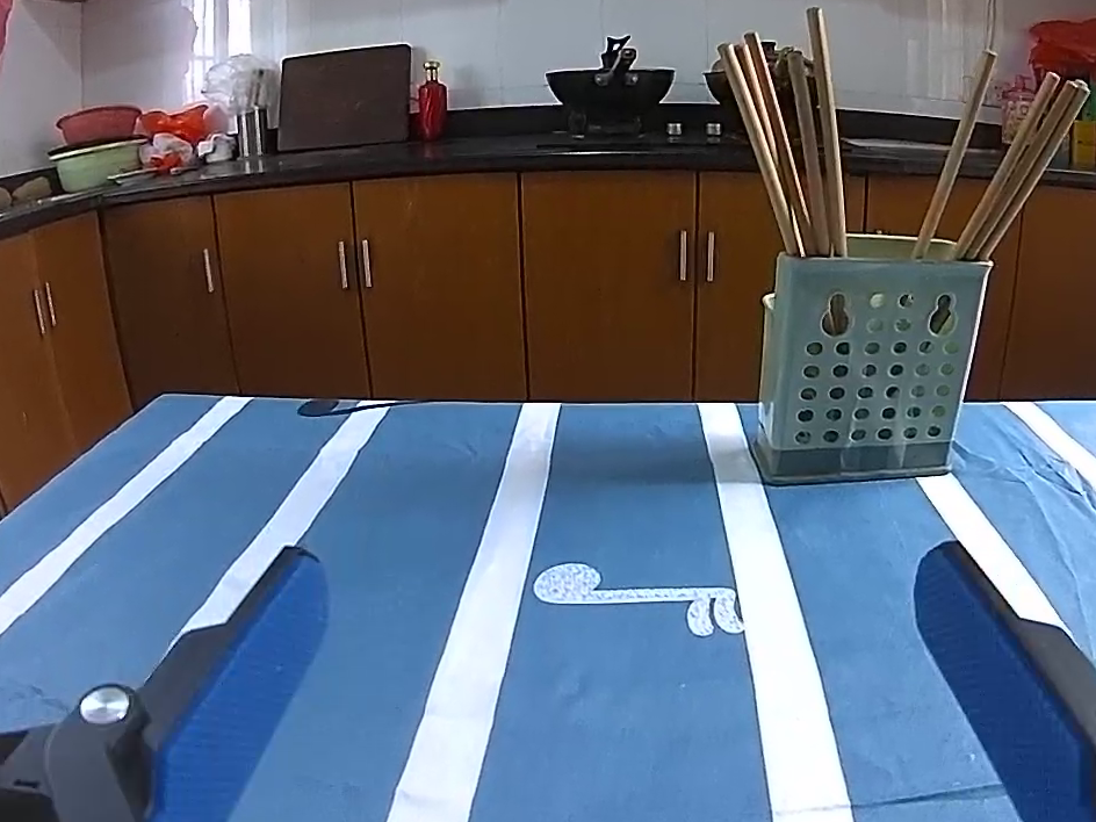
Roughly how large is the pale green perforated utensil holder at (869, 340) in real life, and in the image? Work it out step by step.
Real span ≈ 15.7 cm
Opposite edges: (865, 477), (879, 236)
Span in pixels = √((879 - 865)² + (477 - 236)²) = 241 px
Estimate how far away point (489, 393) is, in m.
1.66
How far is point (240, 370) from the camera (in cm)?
164.0
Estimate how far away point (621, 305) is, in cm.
159.0
